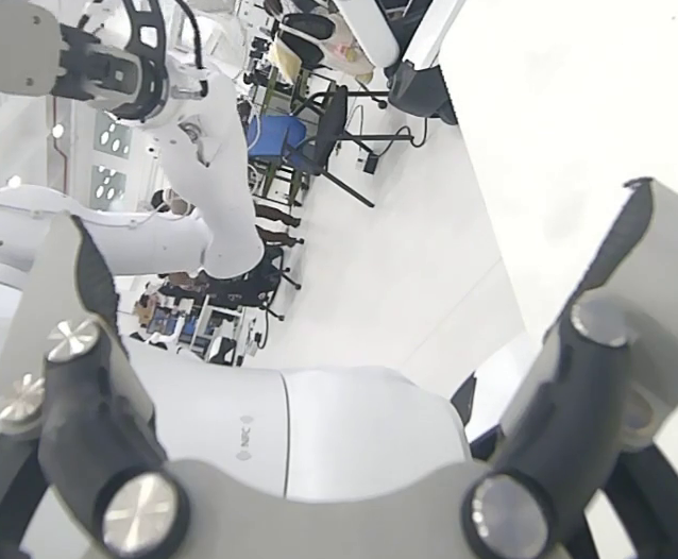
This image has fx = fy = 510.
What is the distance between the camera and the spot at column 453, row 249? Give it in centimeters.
193.2 cm
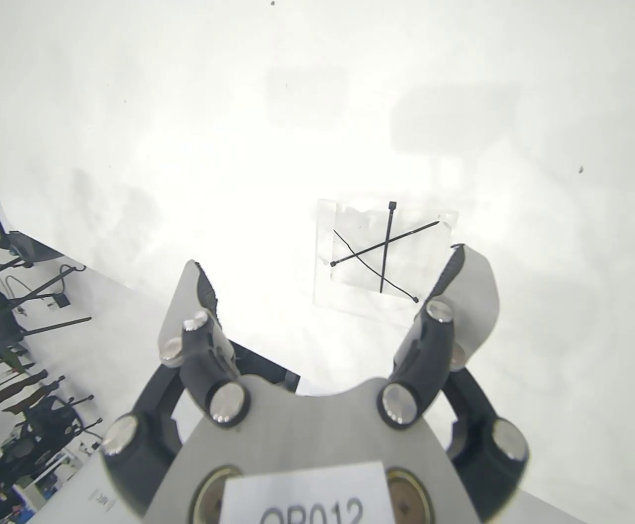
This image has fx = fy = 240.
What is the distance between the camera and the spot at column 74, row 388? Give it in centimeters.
293.1 cm
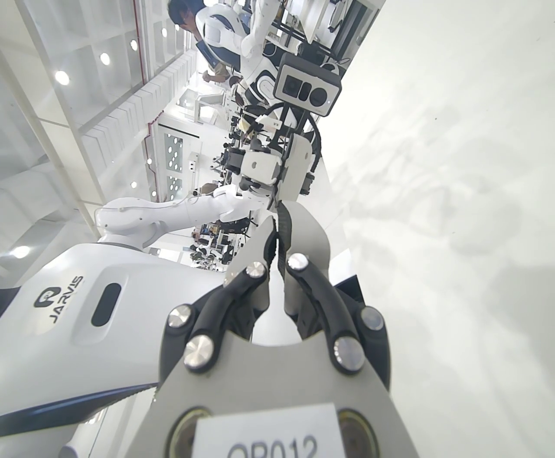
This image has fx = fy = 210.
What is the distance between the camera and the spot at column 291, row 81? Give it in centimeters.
19.3 cm
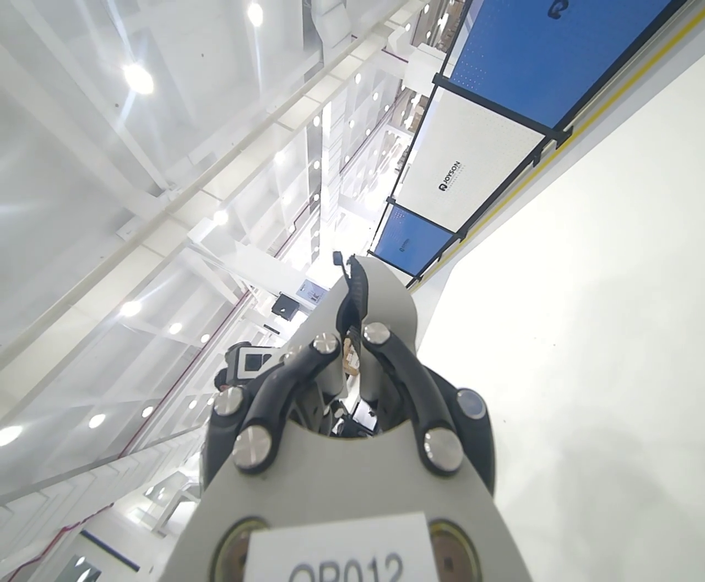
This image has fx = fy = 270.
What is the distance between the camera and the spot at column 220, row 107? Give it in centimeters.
377.0 cm
